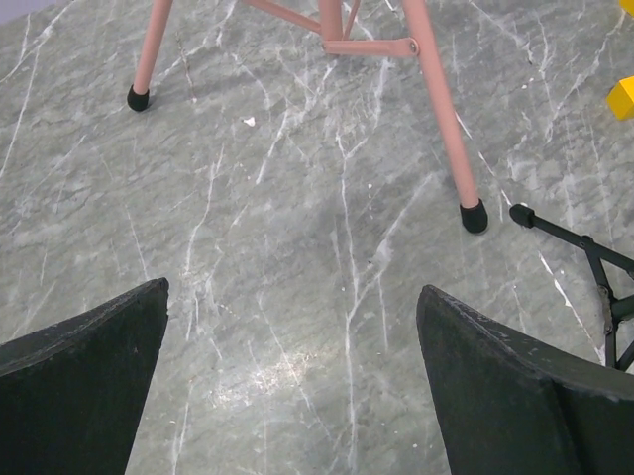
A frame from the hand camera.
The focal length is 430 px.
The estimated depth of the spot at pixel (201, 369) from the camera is 13 in.
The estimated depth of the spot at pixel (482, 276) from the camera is 13 in.
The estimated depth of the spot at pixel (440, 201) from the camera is 14 in.
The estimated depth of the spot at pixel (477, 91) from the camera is 16 in.
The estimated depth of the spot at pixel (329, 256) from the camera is 14 in.
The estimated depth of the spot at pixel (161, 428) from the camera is 13 in.
